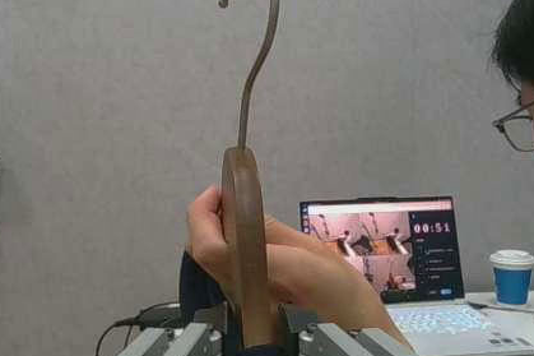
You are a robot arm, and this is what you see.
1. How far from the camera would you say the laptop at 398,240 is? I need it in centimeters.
Around 108cm
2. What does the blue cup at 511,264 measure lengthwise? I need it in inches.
Around 5in
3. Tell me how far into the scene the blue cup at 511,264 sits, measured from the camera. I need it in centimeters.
Around 108cm
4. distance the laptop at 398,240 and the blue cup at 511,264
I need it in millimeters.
Around 252mm
